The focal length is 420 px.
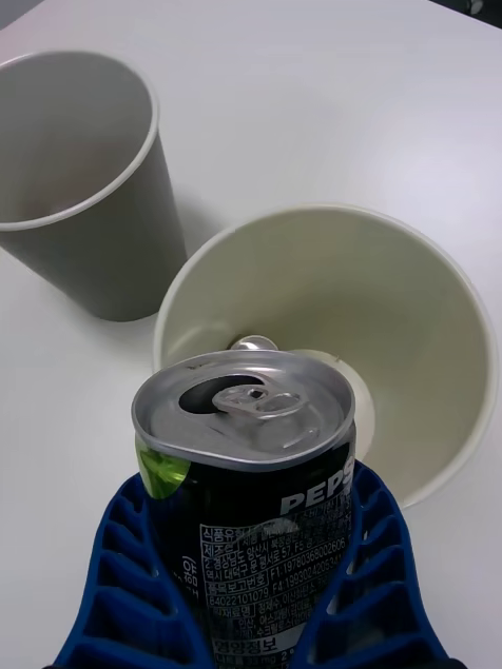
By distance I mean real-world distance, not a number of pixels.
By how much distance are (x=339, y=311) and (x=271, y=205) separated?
0.251 meters

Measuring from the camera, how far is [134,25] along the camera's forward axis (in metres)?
0.773

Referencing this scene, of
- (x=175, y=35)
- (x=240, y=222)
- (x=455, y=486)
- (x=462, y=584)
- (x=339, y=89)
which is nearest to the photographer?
(x=240, y=222)

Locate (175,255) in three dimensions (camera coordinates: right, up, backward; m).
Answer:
(-0.088, 0.093, -0.486)

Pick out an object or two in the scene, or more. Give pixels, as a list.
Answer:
- can (253, 471)

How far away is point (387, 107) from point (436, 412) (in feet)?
1.792

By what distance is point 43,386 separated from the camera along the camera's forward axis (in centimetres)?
49.4

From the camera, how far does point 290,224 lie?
0.304m

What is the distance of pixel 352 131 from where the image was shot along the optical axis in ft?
2.099

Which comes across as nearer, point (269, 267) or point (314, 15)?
point (269, 267)

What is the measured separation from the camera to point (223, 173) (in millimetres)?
607

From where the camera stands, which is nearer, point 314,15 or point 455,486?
point 455,486

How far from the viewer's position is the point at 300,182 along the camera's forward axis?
1.958ft

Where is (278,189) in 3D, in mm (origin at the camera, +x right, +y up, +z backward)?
(40, 208, -593)

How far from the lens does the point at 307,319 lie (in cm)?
41.6

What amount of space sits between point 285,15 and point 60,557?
0.940m

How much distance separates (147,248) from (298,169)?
303 millimetres

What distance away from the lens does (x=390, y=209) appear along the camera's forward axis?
0.574m
